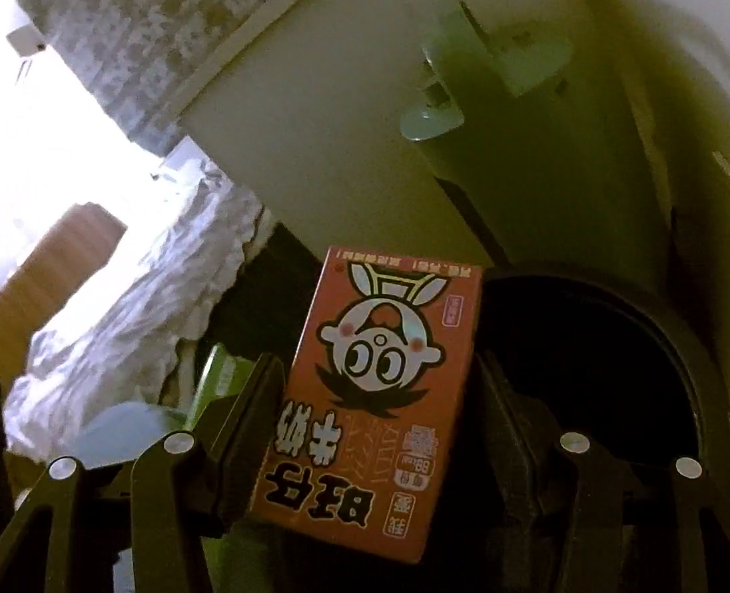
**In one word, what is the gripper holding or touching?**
Carton

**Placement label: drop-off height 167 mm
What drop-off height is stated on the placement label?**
The stated drop-off height is 167 mm.

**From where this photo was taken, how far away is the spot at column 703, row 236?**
34.2 cm.

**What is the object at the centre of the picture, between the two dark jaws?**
A red drink carton

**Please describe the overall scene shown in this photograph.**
A dark two-jawed gripper holds a red carton with a cartoon face and Chinese lettering, which appears upside down. A dark, round, open container lies beneath it on the right, with a pale green object behind. Bright light enters at the upper left, where crumpled white material and a brown surface are visible.

